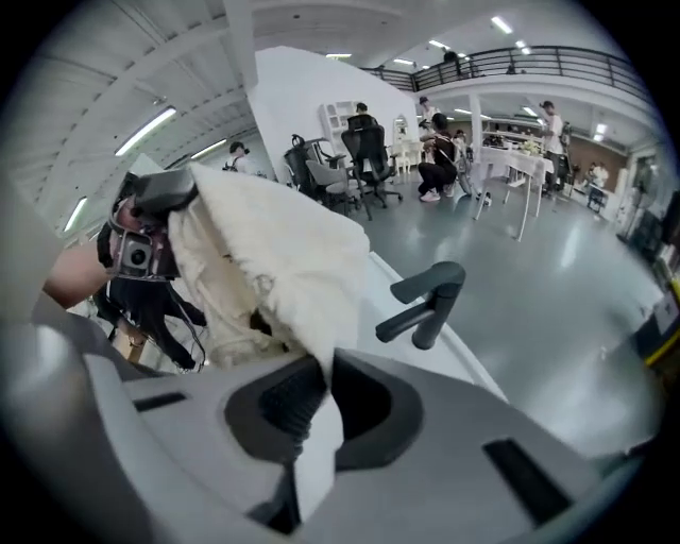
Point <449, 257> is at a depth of 1048 mm.
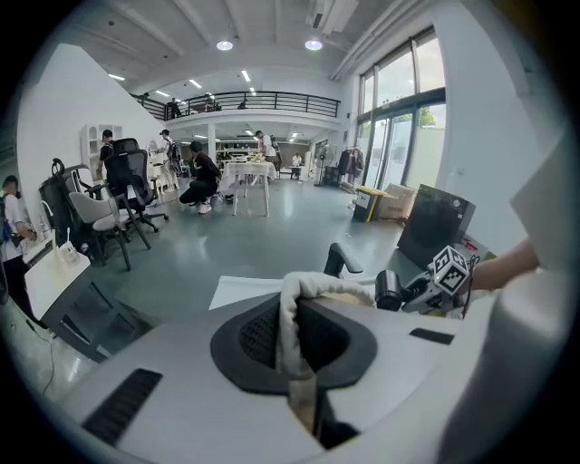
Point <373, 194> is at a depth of 1865 mm.
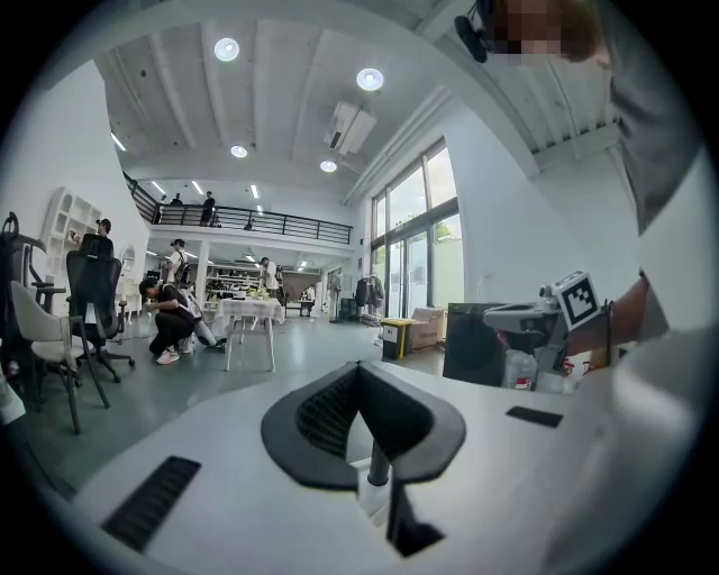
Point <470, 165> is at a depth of 2101 mm.
